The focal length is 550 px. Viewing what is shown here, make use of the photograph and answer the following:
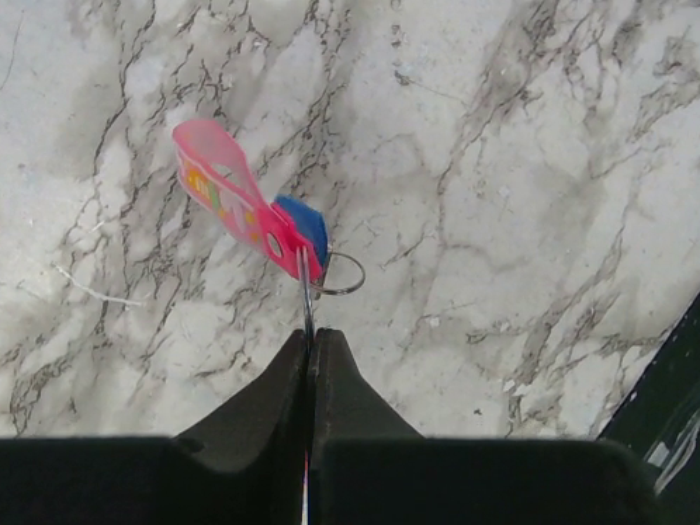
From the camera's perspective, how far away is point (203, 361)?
0.904 feet

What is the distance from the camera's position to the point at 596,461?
32 millimetres

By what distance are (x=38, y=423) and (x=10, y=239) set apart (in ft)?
0.291

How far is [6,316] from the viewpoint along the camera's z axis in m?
0.245

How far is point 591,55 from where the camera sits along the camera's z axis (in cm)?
31.2

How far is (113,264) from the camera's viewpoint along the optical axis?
10.05 inches

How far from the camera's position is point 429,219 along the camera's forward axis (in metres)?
0.299

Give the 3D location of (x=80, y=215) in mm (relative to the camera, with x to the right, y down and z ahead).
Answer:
(-122, -21, 248)

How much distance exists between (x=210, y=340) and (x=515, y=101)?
0.206 m

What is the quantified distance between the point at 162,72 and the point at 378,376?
19.0 centimetres

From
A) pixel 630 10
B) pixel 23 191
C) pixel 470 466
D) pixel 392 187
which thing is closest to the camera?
pixel 470 466

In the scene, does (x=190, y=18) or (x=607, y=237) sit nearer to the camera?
(x=190, y=18)

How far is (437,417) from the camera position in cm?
32.2

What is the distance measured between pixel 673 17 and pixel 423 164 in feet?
0.584

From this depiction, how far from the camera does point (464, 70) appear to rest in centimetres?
29.1

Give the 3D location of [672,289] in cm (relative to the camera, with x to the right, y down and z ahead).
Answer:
(21.0, 1.8, 35.9)

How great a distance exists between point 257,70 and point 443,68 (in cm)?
9.6

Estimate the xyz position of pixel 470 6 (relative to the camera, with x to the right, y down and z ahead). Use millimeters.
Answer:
(62, -132, 286)

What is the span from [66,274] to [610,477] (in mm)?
262

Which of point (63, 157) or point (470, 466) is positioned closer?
point (470, 466)

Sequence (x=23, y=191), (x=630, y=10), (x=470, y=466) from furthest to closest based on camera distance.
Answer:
(x=630, y=10), (x=23, y=191), (x=470, y=466)

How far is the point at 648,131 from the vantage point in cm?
33.2

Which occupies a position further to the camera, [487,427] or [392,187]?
[487,427]
